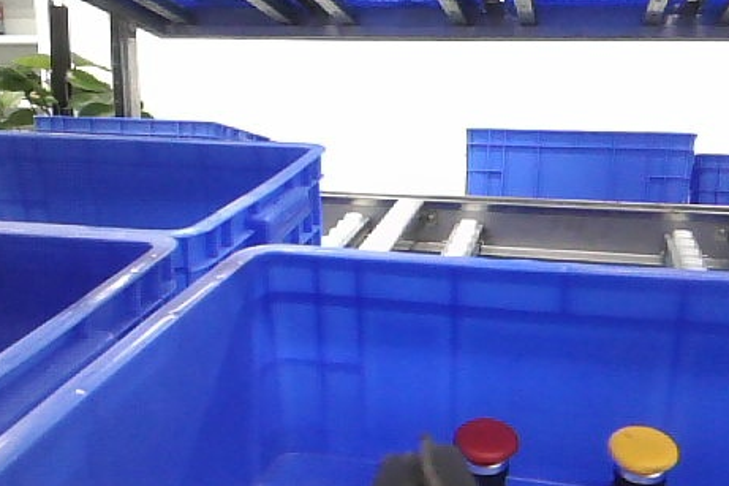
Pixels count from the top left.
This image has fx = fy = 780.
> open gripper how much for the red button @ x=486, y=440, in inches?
~1.5 inches.
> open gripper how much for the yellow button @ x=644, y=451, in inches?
~1.5 inches.
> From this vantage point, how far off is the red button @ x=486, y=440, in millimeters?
~457 millimeters.
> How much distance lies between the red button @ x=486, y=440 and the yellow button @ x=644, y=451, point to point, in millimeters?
~89 millimeters.
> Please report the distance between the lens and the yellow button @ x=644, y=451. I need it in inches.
~17.5 inches.
